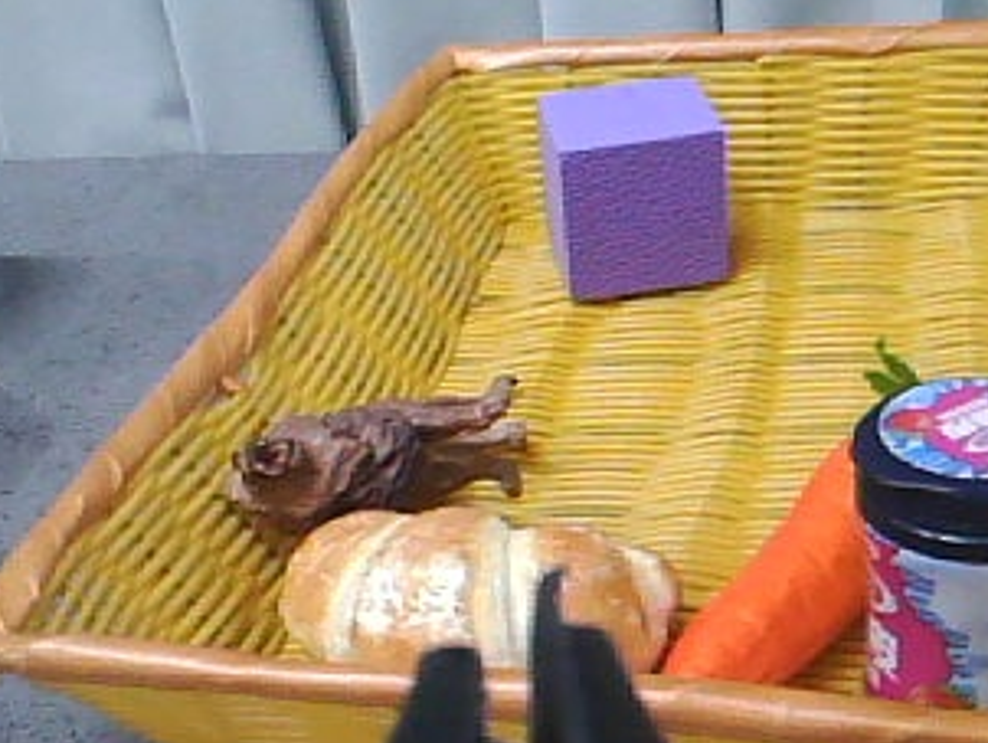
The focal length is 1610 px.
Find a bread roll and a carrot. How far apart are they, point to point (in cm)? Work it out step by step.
Bread roll: pixel (466, 584), depth ~ 35.9 cm
Carrot: pixel (783, 571), depth ~ 38.9 cm
Difference in the image plane ~ 7.6 cm
Depth difference = 38.9 - 35.9 = 3.0 cm
Distance = sqrt(difference in the image plane**2 + depth difference**2) = sqrt(7.6**2 + 3.0**2) = 8.2 cm
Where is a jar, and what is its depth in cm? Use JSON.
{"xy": [976, 544], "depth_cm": 32.6}
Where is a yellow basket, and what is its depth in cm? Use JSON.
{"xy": [273, 672], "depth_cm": 32.6}
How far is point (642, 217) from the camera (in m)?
0.57
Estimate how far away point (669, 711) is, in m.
0.31
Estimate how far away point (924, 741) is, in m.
0.30
